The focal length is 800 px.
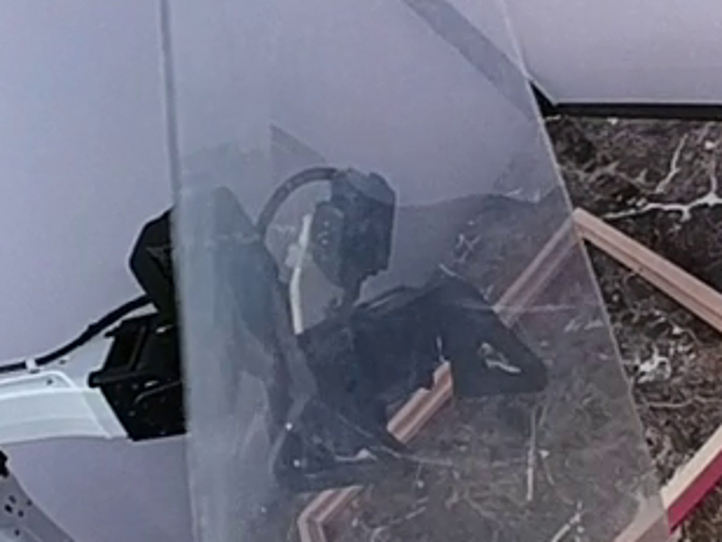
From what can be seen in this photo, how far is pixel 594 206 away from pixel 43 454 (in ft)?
2.230

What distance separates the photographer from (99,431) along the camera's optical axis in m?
0.507

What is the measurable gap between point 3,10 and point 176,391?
0.544 m

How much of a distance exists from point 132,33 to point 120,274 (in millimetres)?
276

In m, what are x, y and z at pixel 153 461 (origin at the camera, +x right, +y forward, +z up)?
(-0.250, 0.936, -0.235)

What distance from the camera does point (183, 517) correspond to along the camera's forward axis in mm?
968

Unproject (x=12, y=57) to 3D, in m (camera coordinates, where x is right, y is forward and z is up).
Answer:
(-0.378, 0.799, 0.238)

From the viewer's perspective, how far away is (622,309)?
667 millimetres

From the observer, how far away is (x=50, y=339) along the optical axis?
2.847 ft

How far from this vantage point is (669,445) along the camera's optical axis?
542mm

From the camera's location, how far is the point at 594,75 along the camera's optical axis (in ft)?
2.828

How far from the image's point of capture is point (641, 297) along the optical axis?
2.160 feet

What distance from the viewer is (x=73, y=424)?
1.666 ft

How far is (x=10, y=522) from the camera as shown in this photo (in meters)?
0.615

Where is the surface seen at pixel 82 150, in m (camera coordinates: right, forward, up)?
(-0.308, 0.847, 0.135)
